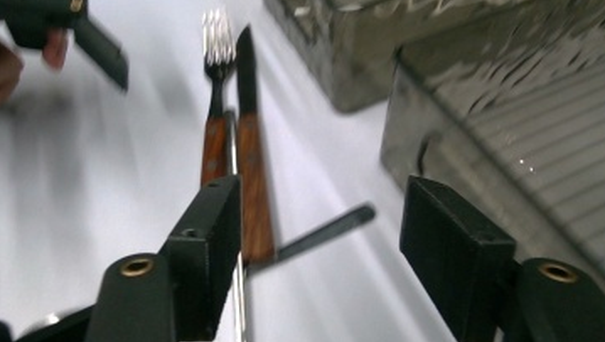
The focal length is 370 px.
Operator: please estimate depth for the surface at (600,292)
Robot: 0.063 meters
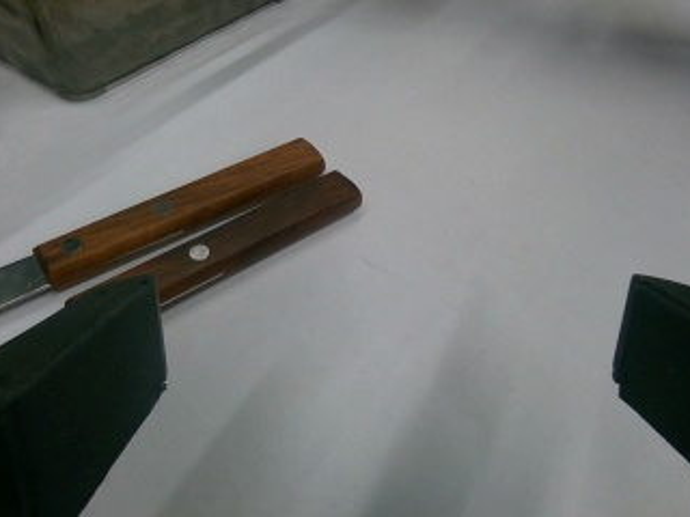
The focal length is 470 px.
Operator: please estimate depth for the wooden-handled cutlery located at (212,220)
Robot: 0.155 meters
